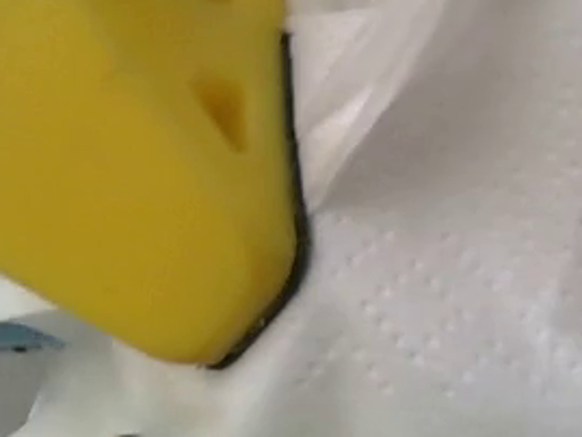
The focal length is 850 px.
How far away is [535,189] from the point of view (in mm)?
69

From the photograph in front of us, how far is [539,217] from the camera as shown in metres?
0.070

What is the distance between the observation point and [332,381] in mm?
71

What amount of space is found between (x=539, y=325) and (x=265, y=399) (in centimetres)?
2.3

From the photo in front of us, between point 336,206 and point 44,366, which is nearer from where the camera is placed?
point 336,206

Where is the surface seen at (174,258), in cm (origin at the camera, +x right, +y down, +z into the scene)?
(-0.8, 0.3, 6.5)

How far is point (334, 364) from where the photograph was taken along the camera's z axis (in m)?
0.071

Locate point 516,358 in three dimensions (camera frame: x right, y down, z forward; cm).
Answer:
(1.9, 1.2, 6.9)

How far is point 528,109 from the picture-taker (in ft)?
0.226

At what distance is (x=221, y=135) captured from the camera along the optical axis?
0.063 meters

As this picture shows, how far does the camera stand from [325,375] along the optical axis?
0.233 feet

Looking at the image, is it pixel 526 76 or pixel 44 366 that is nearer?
pixel 526 76

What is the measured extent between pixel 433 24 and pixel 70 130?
29 millimetres

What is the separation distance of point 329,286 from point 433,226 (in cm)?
1.0

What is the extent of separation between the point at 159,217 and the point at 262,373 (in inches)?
0.63

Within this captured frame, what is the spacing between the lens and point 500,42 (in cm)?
6.8

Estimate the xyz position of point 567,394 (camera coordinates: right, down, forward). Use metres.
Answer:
(0.023, 0.015, 0.068)

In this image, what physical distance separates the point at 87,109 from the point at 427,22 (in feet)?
0.087

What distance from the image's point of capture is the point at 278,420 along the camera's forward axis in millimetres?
72

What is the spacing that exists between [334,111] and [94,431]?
0.184 ft
